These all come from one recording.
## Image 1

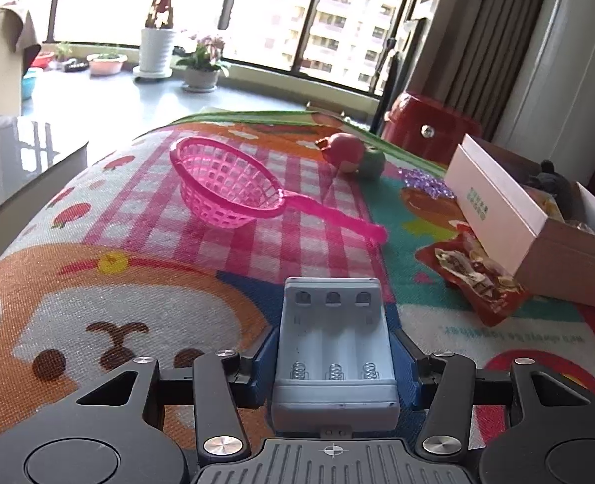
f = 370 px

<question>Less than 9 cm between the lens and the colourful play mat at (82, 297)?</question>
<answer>No.</answer>
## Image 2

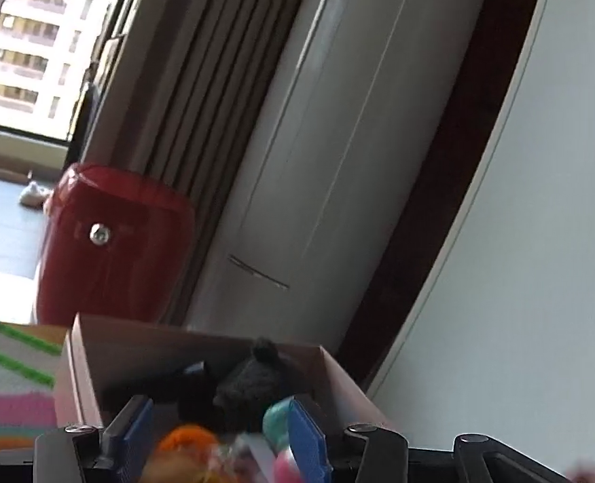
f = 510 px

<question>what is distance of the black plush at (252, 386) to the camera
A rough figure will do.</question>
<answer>30 cm.</answer>
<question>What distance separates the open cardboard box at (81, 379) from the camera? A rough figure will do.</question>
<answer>24 cm.</answer>
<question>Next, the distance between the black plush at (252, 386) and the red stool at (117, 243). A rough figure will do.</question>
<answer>53 cm.</answer>
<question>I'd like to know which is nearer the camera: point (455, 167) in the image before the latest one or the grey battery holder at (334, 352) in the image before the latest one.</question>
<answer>The grey battery holder at (334, 352) in the image before the latest one.</answer>
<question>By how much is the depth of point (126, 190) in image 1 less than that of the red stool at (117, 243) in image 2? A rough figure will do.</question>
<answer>51 cm.</answer>
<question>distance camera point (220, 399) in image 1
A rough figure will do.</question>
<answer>8 cm.</answer>
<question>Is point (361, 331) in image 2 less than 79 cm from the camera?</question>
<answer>No.</answer>
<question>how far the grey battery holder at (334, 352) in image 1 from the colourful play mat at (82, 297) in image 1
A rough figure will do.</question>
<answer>12 cm.</answer>
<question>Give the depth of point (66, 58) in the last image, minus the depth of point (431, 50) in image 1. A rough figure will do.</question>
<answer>152 cm.</answer>
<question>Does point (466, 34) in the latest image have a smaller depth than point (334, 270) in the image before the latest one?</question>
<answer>No.</answer>
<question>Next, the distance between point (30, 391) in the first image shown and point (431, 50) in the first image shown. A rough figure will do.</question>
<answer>124 cm.</answer>
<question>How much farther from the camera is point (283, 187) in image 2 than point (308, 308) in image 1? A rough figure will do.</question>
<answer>79 cm.</answer>
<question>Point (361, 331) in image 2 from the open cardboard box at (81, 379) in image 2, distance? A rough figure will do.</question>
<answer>95 cm.</answer>
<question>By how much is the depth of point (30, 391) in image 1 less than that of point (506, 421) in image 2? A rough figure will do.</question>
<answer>49 cm.</answer>
